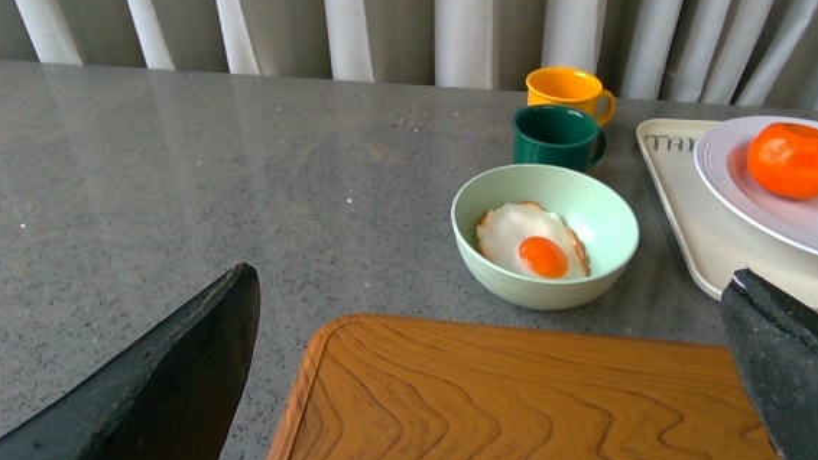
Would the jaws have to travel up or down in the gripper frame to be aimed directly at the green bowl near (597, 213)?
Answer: down
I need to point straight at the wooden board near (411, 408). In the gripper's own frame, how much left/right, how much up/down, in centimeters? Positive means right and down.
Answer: -2.1, 20.9
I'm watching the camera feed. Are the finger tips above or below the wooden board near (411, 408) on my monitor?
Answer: above
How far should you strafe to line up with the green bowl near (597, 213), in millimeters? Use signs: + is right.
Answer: 115
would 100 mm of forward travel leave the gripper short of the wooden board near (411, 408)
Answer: yes
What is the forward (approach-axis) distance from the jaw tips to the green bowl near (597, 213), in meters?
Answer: 0.281
